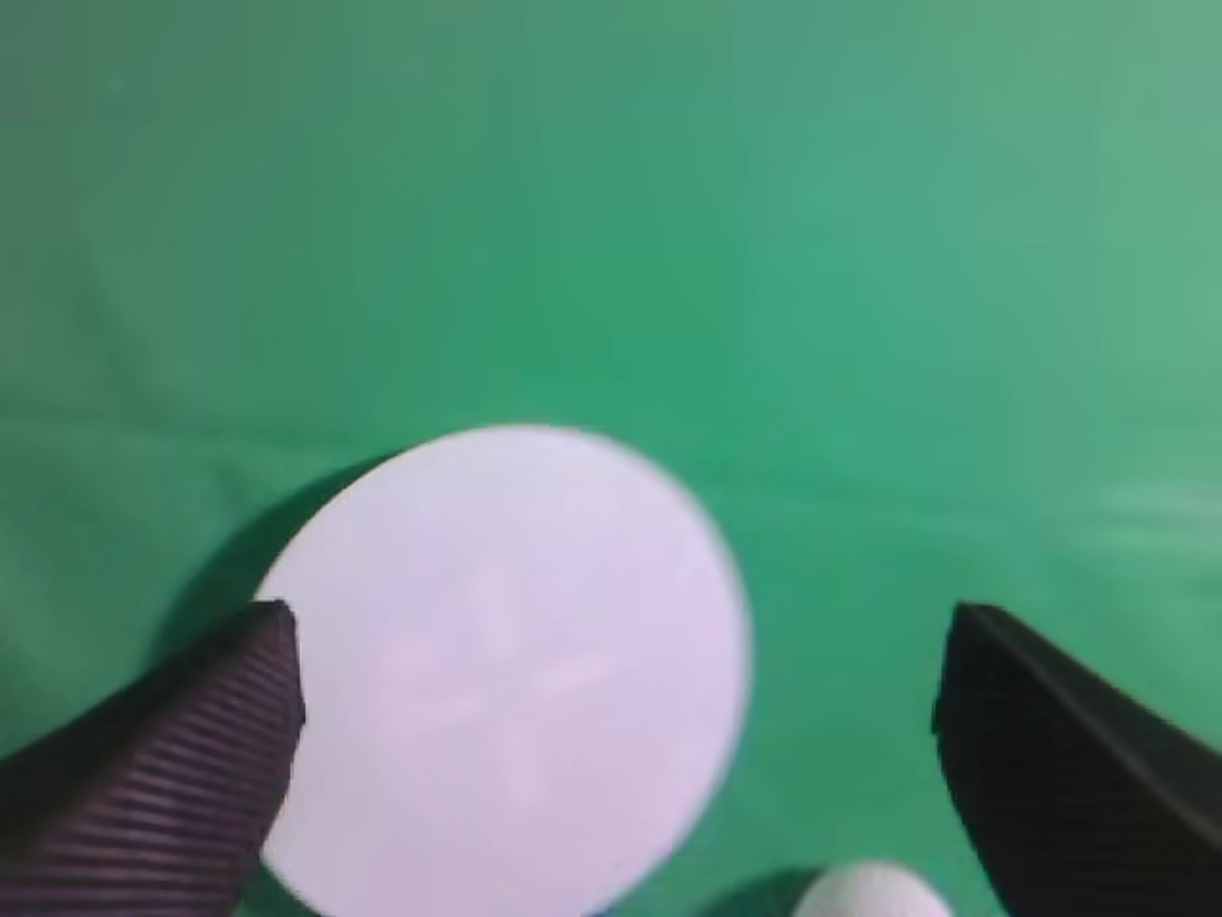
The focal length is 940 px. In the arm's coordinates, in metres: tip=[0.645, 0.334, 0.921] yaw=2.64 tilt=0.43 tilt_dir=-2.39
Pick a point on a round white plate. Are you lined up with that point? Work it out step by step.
Round white plate: pixel (508, 669)
Where the gripper would land: (563, 576)
Error right in the picture ≈ -0.012 m
Error up in the picture ≈ -0.021 m
Picture right, in the arm's axes = (cos(yaw), sin(yaw)) = (cos(2.64), sin(2.64)) = (-0.877, 0.481)
Picture up, in the arm's axes = (-sin(yaw), cos(yaw)) = (-0.481, -0.877)
Move = error right × picture right + error up × picture up = -0.012 × (-0.877, 0.481) + (-0.021) × (-0.481, -0.877) = (0.021, 0.013) m
Goal = tip + move = (0.645, 0.334) + (0.021, 0.013) = (0.666, 0.347) m
Distance to move = √(0.021² + 0.013²) = 0.025 m
Lined up (within 0.02 m)? 0.025 ≥ 0.02, so no
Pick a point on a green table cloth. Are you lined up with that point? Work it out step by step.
Green table cloth: pixel (764, 287)
Where the gripper would land: (563, 576)
Error right in the picture ≈ 0.050 m
Error up in the picture ≈ 0.071 m
Picture right, in the arm's axes = (cos(yaw), sin(yaw)) = (cos(2.64), sin(2.64)) = (-0.877, 0.481)
Picture up, in the arm's axes = (-sin(yaw), cos(yaw)) = (-0.481, -0.877)
Move = error right × picture right + error up × picture up = 0.050 × (-0.877, 0.481) + 0.071 × (-0.481, -0.877) = (-0.078, -0.038) m
Goal = tip + move = (0.645, 0.334) + (-0.078, -0.038) = (0.567, 0.296) m
Distance to move = √((-0.078)² + (-0.038)²) = 0.087 m
Lined up (within 0.02 m)? 0.087 ≥ 0.02, so no
